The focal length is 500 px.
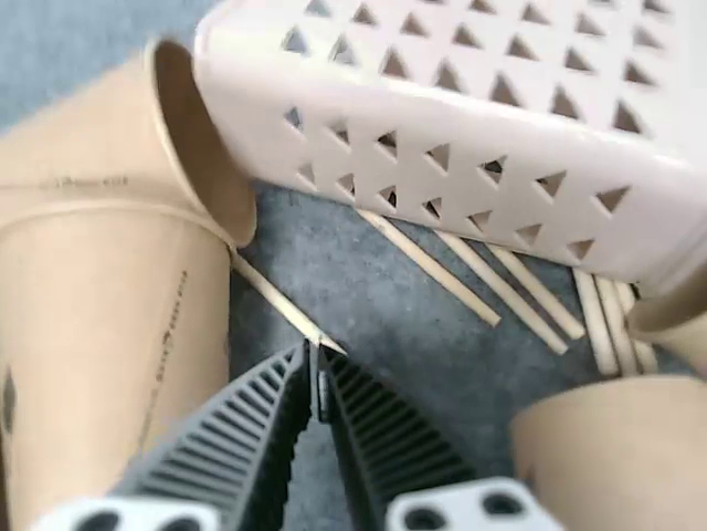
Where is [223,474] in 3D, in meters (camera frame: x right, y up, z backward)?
(-0.021, -0.035, -0.084)

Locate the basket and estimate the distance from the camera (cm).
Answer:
(497, 123), 13.7 cm

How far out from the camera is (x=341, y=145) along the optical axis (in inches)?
6.46

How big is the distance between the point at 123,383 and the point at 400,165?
0.102m

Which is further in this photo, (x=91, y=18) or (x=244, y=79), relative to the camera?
(x=91, y=18)

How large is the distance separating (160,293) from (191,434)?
0.054 meters

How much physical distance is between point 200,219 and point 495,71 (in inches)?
3.75

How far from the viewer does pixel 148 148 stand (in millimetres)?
151

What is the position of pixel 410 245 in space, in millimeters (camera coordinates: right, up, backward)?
(23, 8, -198)

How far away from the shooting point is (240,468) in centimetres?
8.5

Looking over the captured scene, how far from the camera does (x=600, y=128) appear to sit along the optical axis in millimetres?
131

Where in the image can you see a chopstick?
(282, 311)

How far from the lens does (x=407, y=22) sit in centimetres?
15.6

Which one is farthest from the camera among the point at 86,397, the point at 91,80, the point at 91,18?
the point at 91,18

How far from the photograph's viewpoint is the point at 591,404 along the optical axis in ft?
0.373

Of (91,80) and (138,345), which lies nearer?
(138,345)

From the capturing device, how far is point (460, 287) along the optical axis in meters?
0.189

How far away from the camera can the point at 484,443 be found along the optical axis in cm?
16.4

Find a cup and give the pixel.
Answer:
(101, 321)

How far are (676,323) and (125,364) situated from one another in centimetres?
15.4
